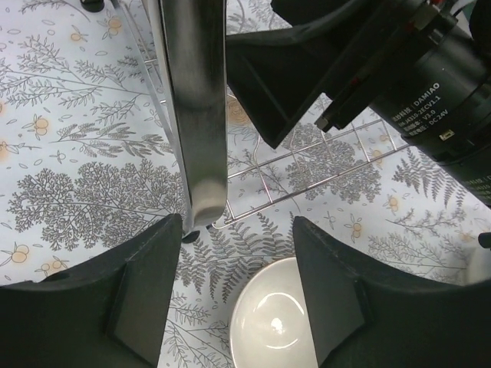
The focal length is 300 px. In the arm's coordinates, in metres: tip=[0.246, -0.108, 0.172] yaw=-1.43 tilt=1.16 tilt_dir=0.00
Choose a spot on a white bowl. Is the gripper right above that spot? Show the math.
White bowl: pixel (270, 327)
Where the gripper would land: (191, 244)
Error right in the picture ≈ 0.079 m
Error up in the picture ≈ -0.079 m
Picture right, in the arm's axes = (cos(yaw), sin(yaw)) = (cos(-1.43), sin(-1.43)) = (0.140, -0.990)
Picture up, in the arm's axes = (-sin(yaw), cos(yaw)) = (0.990, 0.140)
Move = error right × picture right + error up × picture up = 0.079 × (0.140, -0.990) + (-0.079) × (0.990, 0.140) = (-0.067, -0.089) m
Goal = tip + move = (0.246, -0.108) + (-0.067, -0.089) = (0.179, -0.197) m
Distance to move = √((-0.067)² + (-0.089)²) = 0.111 m
Lined up (within 0.02 m)? 0.111 ≥ 0.02, so no
